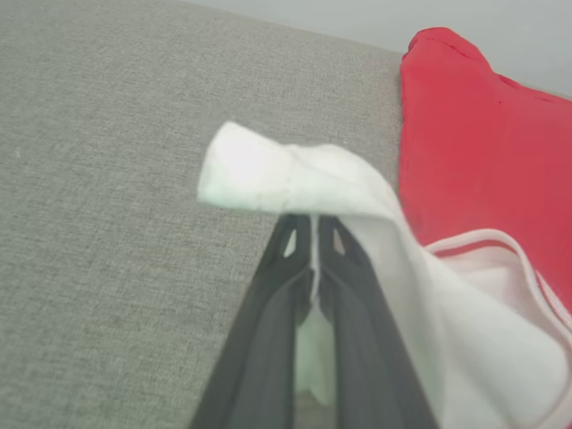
- Find the distance between the spot at x=511, y=2 and the camera. [centimeters]
- 46.7cm
- Please tell me whether the spot at x=224, y=45 or the spot at x=206, y=12 is farther from the camera.
- the spot at x=206, y=12
- Estimate the real-world distance between the spot at x=416, y=202 and the spot at x=224, y=45. [centimeters]
- 20.5cm
- What depth would a depth sensor at the camera report for the spot at x=416, y=202 (centimeters)?
- 21.8cm
- how far is it the spot at x=206, y=12 to the spot at x=105, y=414
[centimeters]
- 34.1cm
- Give me the depth of the spot at x=105, y=414. [centimeters]
- 14.4cm
